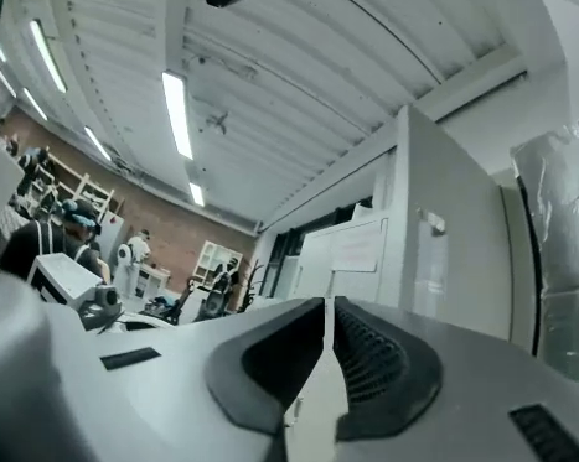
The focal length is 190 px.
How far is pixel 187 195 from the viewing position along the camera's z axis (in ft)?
15.299

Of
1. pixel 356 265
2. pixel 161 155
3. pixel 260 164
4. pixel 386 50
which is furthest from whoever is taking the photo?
pixel 161 155

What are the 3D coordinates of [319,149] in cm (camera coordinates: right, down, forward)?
(28.3, -83.0, 178.7)

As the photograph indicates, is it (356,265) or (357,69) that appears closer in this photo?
(356,265)

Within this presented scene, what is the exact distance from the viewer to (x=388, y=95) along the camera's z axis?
3.251 feet

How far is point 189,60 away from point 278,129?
1035mm

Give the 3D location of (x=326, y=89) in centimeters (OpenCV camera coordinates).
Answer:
(23.4, -103.4, 113.9)

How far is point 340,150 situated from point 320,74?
78.2cm

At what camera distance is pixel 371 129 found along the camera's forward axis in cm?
131.8

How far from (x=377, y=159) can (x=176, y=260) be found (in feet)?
16.182

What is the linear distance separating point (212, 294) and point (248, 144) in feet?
9.107

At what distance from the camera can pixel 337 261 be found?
615 mm

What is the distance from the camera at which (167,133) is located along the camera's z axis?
2386mm

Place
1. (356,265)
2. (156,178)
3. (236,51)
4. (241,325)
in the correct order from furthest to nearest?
(156,178)
(236,51)
(356,265)
(241,325)

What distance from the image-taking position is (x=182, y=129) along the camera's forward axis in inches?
61.56

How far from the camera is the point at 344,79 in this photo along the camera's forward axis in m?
1.005

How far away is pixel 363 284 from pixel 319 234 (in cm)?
40.1

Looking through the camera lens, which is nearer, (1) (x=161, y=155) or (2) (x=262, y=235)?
(1) (x=161, y=155)

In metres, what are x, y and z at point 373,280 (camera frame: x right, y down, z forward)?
(0.205, 0.129, 0.437)

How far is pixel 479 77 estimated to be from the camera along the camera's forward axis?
462 millimetres

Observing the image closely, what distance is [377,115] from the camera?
1172 mm

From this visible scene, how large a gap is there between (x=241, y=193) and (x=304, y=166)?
1.899 m

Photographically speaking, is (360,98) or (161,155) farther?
(161,155)
